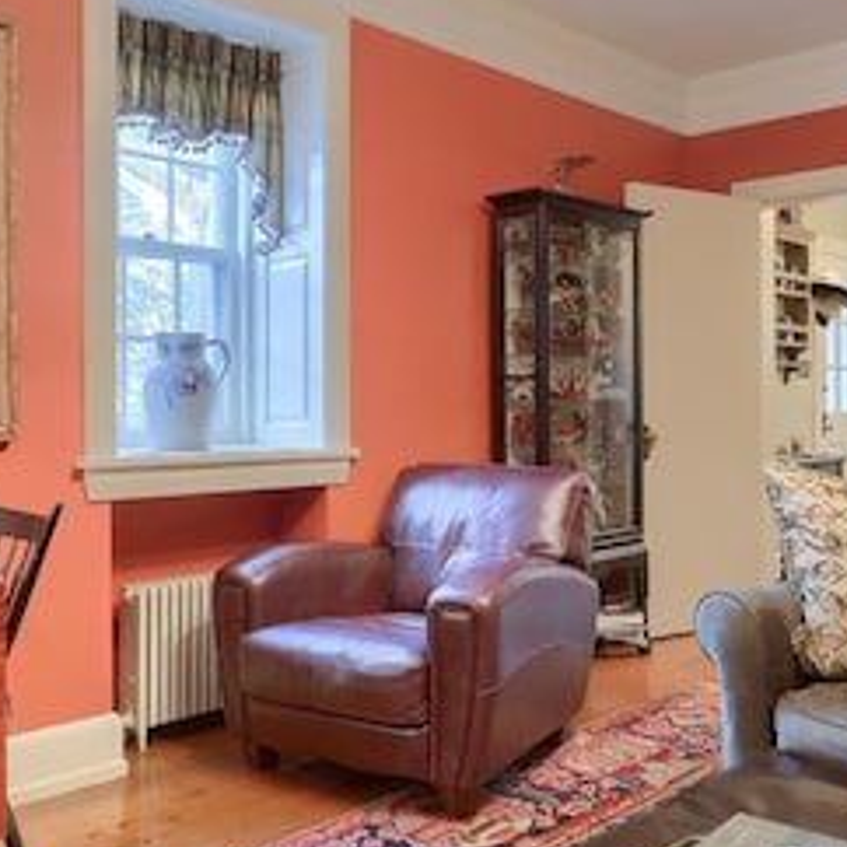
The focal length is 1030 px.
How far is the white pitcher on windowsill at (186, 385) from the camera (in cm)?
342.6
